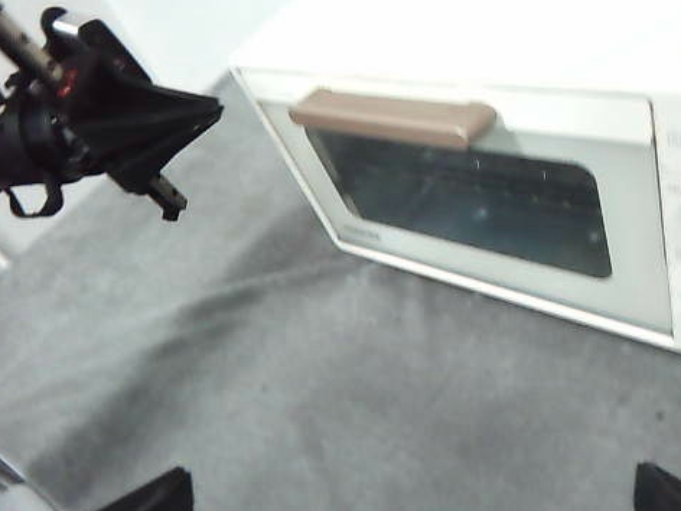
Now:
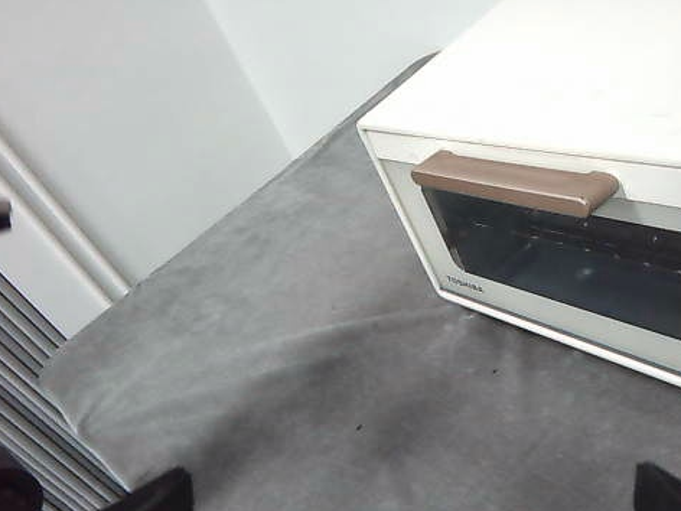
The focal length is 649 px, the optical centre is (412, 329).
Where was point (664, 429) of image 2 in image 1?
[562, 361]
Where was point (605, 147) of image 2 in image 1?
[479, 76]
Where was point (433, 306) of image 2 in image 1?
[332, 259]
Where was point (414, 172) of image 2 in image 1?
[293, 112]
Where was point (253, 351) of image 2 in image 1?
[147, 320]
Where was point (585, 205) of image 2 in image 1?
[463, 136]
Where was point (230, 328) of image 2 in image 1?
[120, 297]
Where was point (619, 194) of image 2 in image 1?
[498, 124]
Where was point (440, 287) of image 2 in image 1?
[338, 238]
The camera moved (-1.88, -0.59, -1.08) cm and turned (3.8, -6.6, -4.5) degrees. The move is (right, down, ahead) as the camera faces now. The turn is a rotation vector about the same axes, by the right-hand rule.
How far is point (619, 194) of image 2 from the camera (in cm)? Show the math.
In image 1: (498, 124)
Lens distortion: small
Corrected for the turn = (498, 124) rotated by (-3.8, 6.6, 4.5) degrees = (588, 177)
Shift in x = 588 - 619 = -31 px
Pixels from centre = 588 - 412 = 176 px
Depth = (focal length * move right - pixels from centre * move ahead) / shift = (649 * (-1.88) - 176 * (-1.08)) / (-31) = (-1220.12 - (-190.08)) / (-31) = -1030.04 / (-31) = 33.2 cm
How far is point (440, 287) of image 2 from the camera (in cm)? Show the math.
In image 1: (338, 238)
Lens distortion: small
Corrected for the turn = (338, 238) rotated by (-3.8, 6.6, 4.5) degrees = (419, 279)
Shift in x = 419 - 440 = -21 px
Pixels from centre = 419 - 412 = 7 px
Depth = (focal length * move right - pixels from centre * move ahead) / shift = (649 * (-1.88) - 7 * (-1.08)) / (-21) = (-1220.12 - (-7.56)) / (-21) = -1212.56 / (-21) = 57.7 cm
